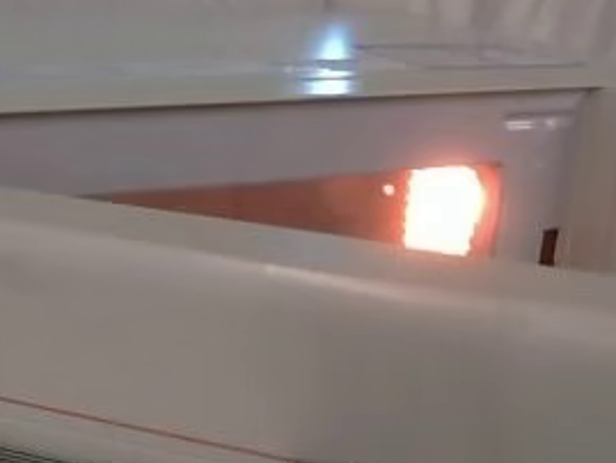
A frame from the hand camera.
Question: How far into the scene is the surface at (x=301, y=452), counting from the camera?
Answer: About 17.8 cm.

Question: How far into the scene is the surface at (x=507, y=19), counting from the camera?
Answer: About 72.1 cm.

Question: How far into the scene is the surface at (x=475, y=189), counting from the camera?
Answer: About 33.9 cm.

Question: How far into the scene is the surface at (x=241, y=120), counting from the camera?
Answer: About 28.3 cm.

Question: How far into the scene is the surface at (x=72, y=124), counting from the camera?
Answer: About 25.8 cm.

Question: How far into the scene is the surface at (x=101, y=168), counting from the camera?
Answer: About 26.4 cm.

